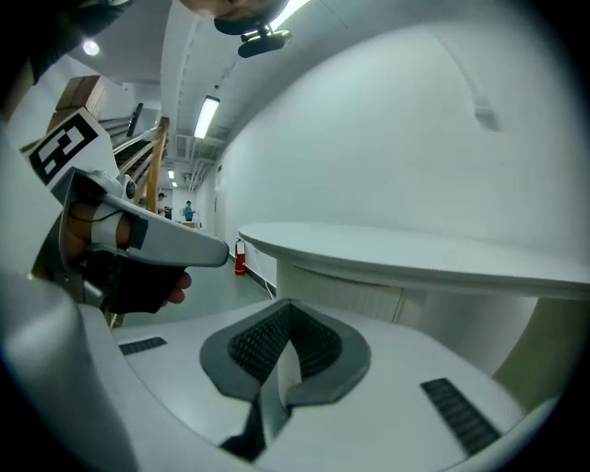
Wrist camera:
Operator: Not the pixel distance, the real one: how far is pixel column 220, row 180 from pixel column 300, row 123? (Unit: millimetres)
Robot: 2343 millimetres.
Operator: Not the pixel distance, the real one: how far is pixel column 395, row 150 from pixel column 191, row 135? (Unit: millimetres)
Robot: 3536 millimetres.
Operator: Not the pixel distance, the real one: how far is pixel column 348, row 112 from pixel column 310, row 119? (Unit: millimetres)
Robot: 333 millimetres.
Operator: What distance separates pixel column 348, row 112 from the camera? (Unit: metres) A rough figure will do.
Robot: 0.65 metres.
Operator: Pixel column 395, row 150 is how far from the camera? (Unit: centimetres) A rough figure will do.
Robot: 50 centimetres.
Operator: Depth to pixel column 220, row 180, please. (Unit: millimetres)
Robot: 2639 millimetres.
